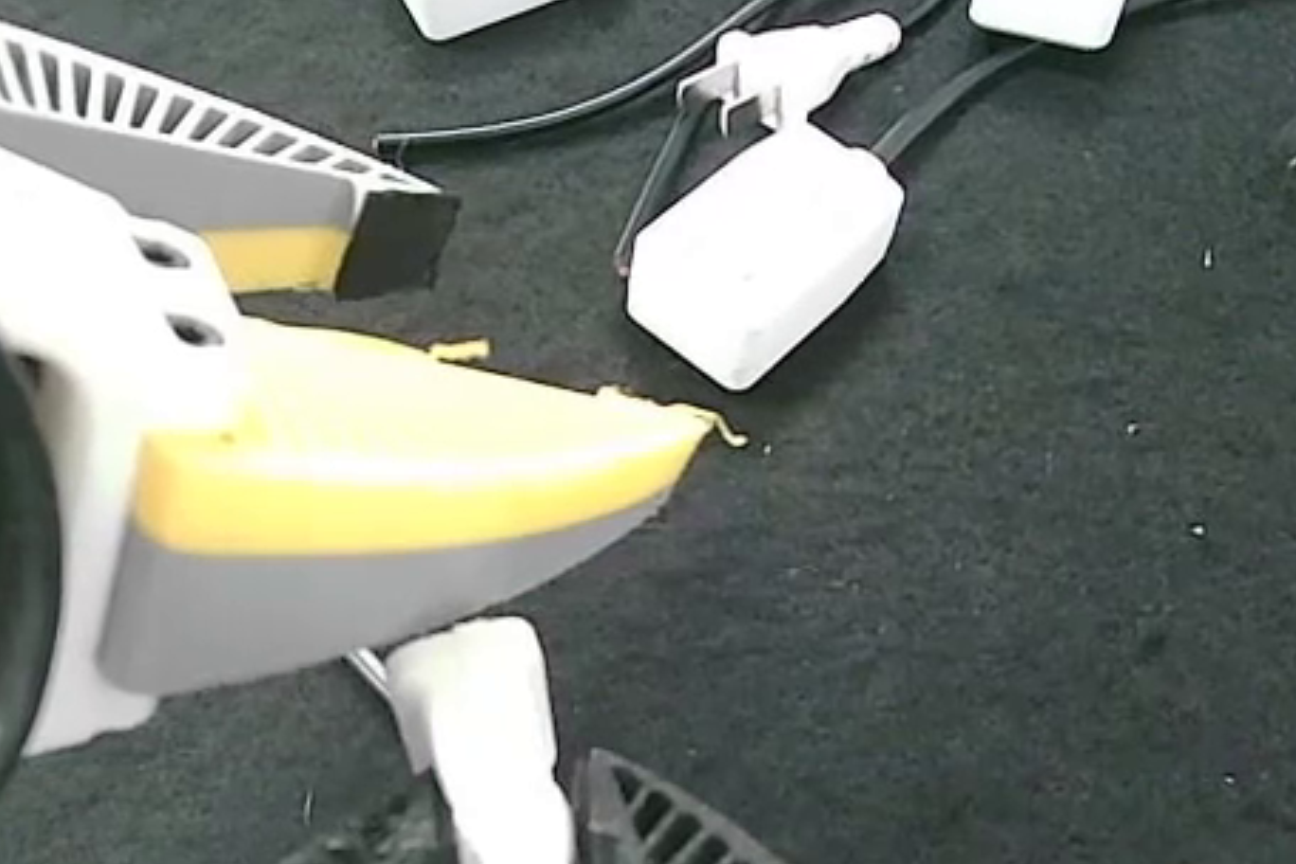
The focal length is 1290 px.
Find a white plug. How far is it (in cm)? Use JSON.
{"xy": [754, 260], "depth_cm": 22.4}
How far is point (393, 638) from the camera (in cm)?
11.4
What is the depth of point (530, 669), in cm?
12.9
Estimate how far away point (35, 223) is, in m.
0.088
